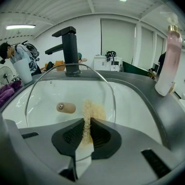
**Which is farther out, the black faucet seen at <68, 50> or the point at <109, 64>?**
point at <109, 64>

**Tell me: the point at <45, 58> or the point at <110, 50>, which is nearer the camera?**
point at <110, 50>

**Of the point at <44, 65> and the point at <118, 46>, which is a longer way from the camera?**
point at <44, 65>

